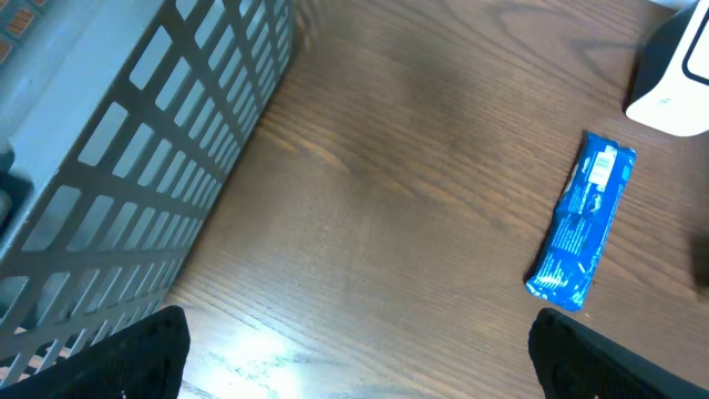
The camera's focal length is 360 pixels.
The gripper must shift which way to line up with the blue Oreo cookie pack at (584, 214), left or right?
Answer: Pretty sure it's right.
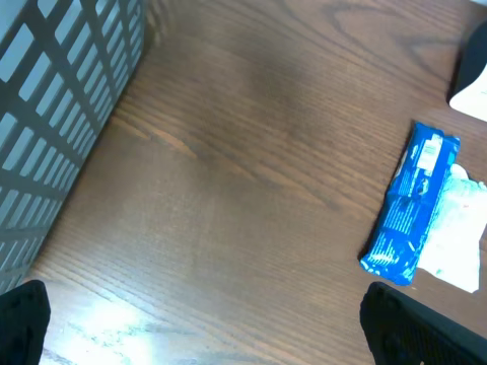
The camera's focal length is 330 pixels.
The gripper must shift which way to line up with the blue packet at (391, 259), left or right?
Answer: Pretty sure it's right.
